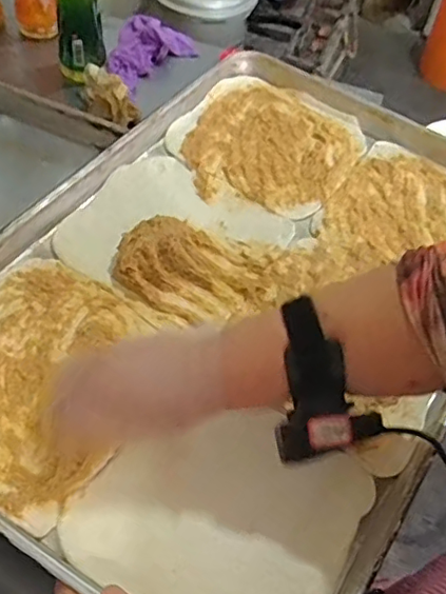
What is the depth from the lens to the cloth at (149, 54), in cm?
94.8
